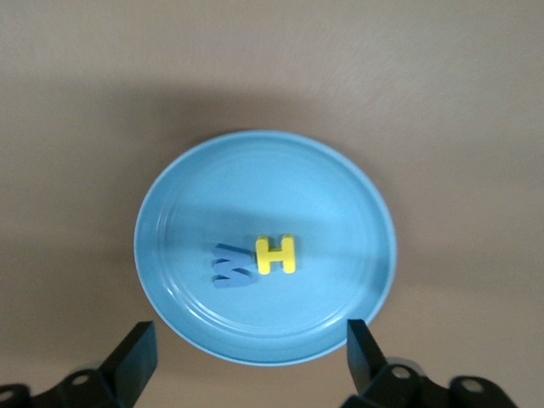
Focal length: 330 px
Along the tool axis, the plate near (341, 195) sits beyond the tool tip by 9.0cm.
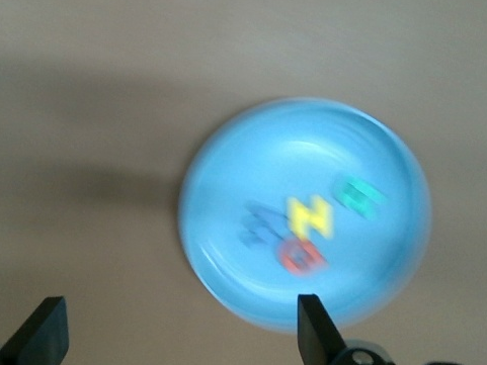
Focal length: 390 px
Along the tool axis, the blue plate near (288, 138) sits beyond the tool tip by 16.6cm.
